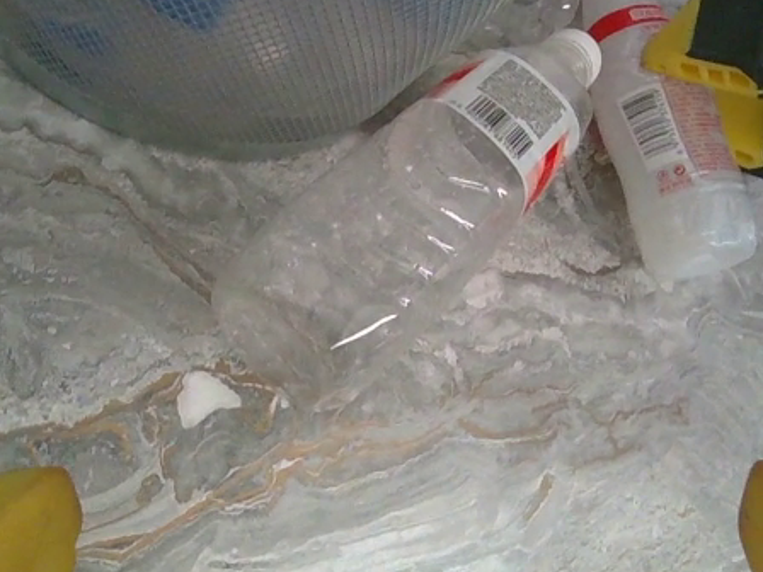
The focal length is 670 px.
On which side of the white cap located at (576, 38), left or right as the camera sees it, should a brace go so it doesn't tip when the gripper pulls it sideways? left
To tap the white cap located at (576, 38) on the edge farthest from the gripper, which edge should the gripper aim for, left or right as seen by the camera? right
